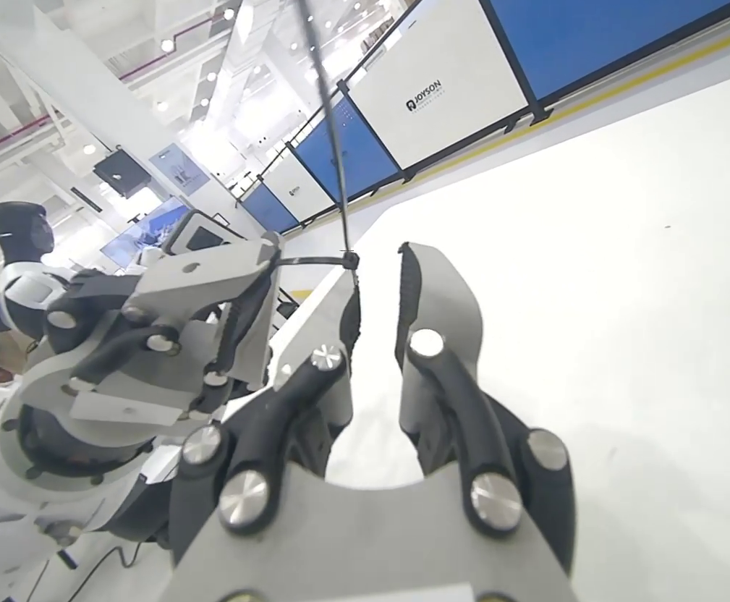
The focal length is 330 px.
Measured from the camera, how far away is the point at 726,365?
0.152m

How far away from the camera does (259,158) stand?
5.173 meters

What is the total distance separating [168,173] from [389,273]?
3467mm

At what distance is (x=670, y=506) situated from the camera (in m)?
0.139

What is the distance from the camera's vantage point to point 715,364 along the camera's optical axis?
0.508 feet

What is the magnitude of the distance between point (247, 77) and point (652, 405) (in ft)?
19.807

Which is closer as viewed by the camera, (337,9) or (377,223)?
(377,223)

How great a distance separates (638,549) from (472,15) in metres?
2.395

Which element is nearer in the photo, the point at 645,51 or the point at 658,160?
the point at 658,160

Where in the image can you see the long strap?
(327,99)

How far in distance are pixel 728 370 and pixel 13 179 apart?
606.8 centimetres

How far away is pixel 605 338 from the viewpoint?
20.3 cm

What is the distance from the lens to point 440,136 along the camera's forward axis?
2.365 meters

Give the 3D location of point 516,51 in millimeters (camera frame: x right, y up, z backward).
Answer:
(862, 1425, -1625)

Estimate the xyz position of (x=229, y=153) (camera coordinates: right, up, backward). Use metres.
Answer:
(-2.099, 2.341, -5.066)

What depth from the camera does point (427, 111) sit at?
2260mm

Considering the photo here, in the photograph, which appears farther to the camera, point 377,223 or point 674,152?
point 377,223

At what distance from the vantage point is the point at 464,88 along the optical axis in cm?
198.9
